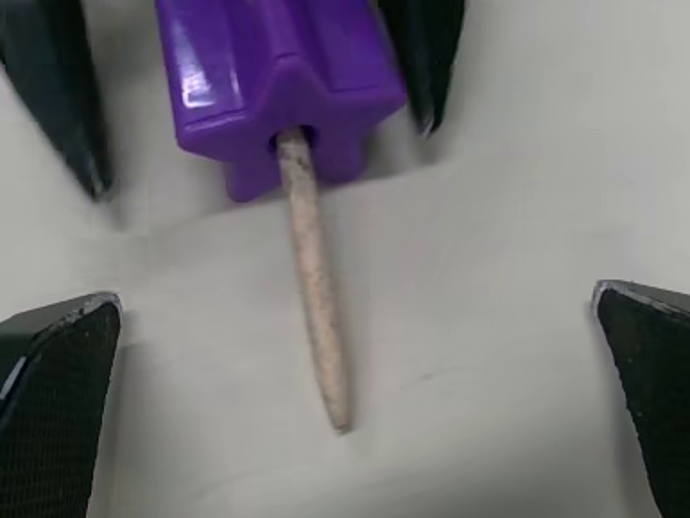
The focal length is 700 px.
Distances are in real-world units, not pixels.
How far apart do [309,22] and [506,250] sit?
45mm

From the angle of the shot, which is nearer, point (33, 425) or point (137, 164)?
point (33, 425)

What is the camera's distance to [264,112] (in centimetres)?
9.2

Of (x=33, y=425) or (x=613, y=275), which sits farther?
(x=613, y=275)

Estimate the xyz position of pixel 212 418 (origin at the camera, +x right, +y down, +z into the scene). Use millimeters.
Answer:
(-19, 23, 98)

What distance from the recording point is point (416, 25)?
10.3 centimetres

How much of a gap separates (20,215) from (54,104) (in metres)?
0.024

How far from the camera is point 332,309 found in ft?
0.322

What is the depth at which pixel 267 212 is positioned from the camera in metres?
0.111

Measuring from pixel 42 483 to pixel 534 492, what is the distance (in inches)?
2.49

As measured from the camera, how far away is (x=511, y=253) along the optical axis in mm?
110

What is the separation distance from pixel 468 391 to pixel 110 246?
0.059 meters

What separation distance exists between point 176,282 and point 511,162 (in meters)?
0.057

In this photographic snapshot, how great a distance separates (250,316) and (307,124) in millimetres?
29

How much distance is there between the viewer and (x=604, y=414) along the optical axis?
0.101 m

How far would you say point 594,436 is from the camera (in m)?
0.100

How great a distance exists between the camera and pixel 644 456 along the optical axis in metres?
0.095

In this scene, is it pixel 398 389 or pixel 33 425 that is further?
pixel 398 389

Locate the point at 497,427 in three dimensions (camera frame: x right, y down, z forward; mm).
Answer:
(21, 24, 99)

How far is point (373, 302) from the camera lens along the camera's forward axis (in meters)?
0.105

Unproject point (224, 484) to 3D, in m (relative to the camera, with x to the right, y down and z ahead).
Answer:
(-0.016, 0.031, 0.094)
